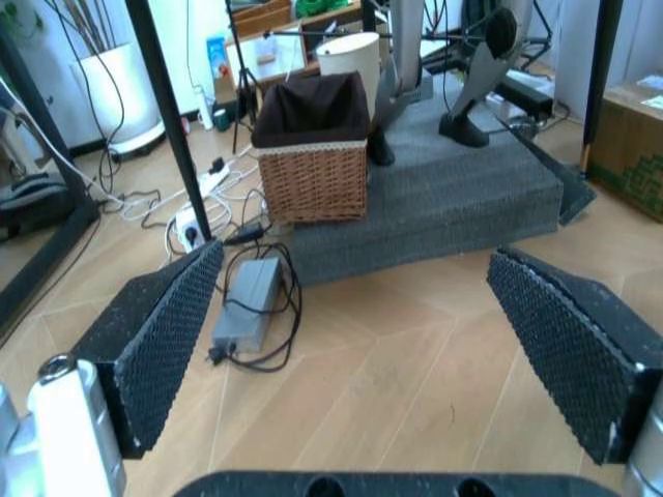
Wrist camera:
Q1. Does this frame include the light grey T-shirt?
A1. No

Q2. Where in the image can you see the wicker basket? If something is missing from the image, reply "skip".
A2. column 310, row 149

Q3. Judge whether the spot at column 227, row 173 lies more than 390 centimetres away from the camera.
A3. No

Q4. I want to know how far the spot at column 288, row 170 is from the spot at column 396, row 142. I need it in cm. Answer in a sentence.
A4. I'd say 51.0 centimetres.

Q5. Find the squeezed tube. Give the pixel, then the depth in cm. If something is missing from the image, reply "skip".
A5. skip

